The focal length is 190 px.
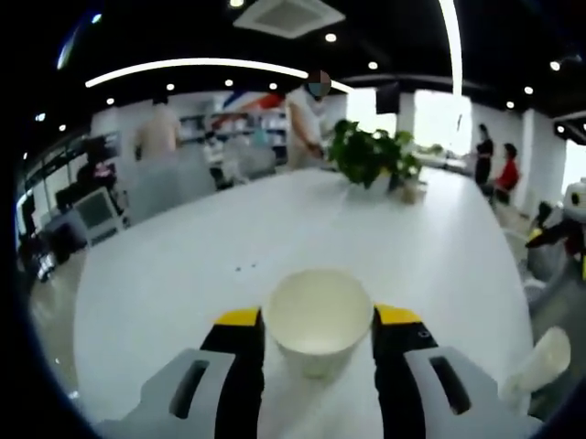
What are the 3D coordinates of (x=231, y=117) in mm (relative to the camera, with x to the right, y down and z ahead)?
(-2061, -2716, 4076)

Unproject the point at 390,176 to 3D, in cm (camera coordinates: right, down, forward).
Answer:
(30.8, -19.0, 71.5)

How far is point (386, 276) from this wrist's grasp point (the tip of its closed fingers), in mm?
269

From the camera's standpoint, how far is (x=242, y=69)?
3523mm

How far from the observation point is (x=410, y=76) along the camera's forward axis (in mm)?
3023

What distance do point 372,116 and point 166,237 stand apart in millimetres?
5497

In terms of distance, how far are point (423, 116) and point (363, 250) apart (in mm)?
5191

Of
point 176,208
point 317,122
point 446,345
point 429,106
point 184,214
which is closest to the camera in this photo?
point 446,345

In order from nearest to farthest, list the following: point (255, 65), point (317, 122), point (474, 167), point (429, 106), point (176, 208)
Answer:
1. point (176, 208)
2. point (317, 122)
3. point (474, 167)
4. point (255, 65)
5. point (429, 106)

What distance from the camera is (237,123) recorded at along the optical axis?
13.801 feet

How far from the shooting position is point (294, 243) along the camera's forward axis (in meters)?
0.459

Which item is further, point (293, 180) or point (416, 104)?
point (416, 104)

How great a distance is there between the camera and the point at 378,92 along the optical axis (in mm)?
1776

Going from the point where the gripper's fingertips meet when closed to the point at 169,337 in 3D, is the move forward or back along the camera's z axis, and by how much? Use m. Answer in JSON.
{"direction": "forward", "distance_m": 0.080}

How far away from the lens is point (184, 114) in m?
3.247

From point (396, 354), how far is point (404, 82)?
5780 millimetres

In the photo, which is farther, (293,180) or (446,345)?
(293,180)

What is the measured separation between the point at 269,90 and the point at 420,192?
5.576 m

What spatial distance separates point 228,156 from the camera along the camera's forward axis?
213.4 cm

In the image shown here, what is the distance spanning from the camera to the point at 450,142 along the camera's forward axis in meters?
3.609

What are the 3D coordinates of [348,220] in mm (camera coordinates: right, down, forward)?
(104, -12, 564)

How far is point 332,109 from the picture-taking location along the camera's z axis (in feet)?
16.852

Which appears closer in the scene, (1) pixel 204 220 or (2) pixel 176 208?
(1) pixel 204 220

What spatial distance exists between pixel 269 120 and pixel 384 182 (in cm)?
512.6

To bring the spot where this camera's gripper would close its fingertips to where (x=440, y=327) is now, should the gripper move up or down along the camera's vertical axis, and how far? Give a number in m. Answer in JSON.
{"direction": "down", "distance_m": 0.111}

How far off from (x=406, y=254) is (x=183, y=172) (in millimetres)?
921

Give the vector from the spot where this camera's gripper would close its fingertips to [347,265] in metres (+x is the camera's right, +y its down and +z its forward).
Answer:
(0.072, 0.031, 0.258)
